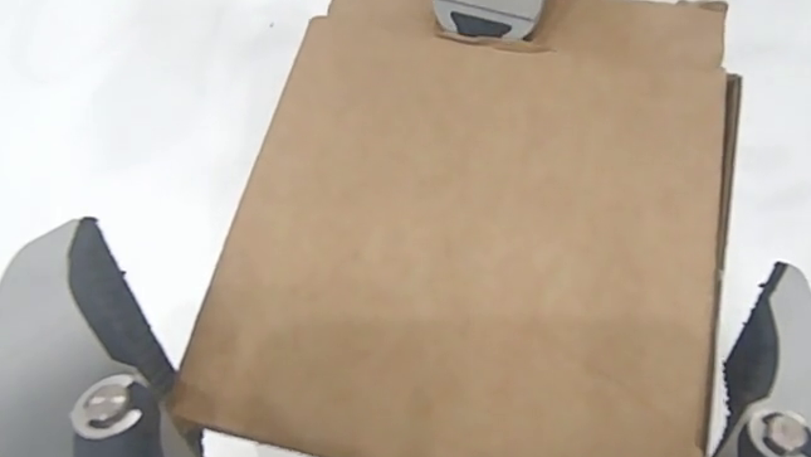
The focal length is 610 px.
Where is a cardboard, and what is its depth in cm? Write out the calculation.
Location: (468, 280)
Opposite edges: (232, 229), (719, 273)
Apparent size = sqrt((719 - 232)^2 + (273 - 229)^2) = 489 px
True size: about 8.1 cm
Distance from the camera = focal length * true size / apparent size = 610 * 8.1 / 489 = 10.1 cm
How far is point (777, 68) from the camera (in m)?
0.199
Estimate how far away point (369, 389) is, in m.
0.089
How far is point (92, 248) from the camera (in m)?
0.097
